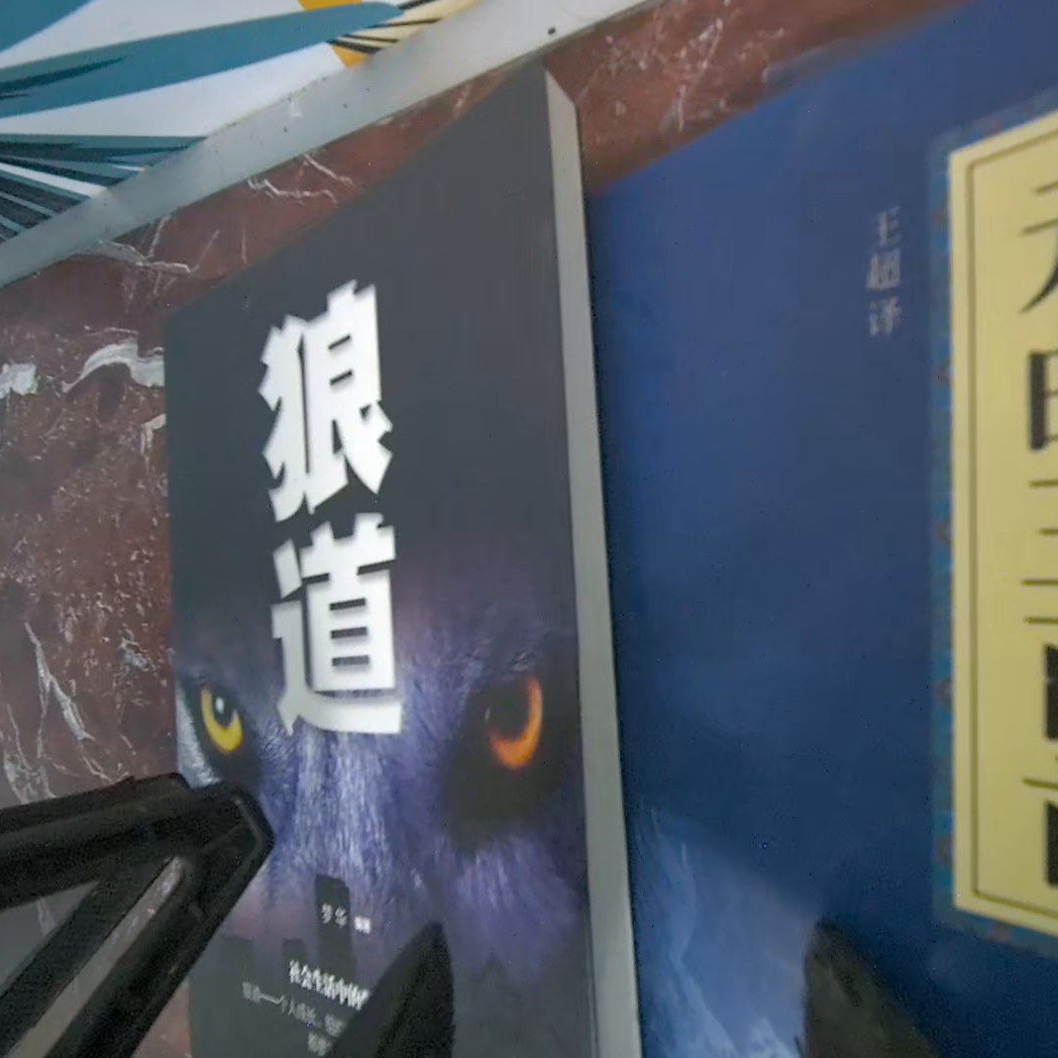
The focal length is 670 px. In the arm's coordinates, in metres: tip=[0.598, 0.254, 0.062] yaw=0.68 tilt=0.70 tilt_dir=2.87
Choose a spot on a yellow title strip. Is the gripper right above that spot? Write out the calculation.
Yellow title strip: pixel (1025, 509)
Where the gripper would land: (661, 924)
Offset right in the image ≈ 0.051 m
Offset up in the image ≈ 0.057 m
Image right, in the arm's axes = (cos(yaw), sin(yaw)) = (cos(0.68), sin(0.68)) = (0.778, 0.629)
Image up, in the arm's axes = (-sin(yaw), cos(yaw)) = (-0.629, 0.778)
Move = offset right × image right + offset up × image up = 0.051 × (0.778, 0.629) + 0.057 × (-0.629, 0.778) = (0.004, 0.076) m
New position = tip + move = (0.598, 0.254) + (0.004, 0.076) = (0.602, 0.330) m
Length of the move = √(0.004² + 0.076²) = 0.076 m
Lined up (within 0.02 m)? 0.076 ≥ 0.02, so no
